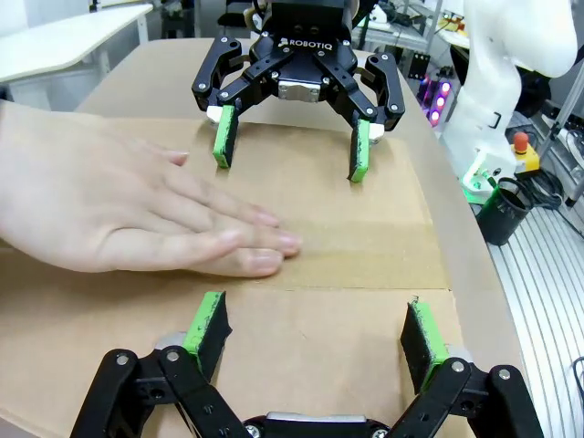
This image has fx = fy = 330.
> Camera distance of the point at [88, 353]?
0.130 meters
> In this picture, how far from the camera is the point at [88, 35]?
0.773 meters
> So how far away from us is the point at [75, 54] in this picture?
0.666 meters
> Give me the range from the camera to the point at [245, 137].
0.248 meters
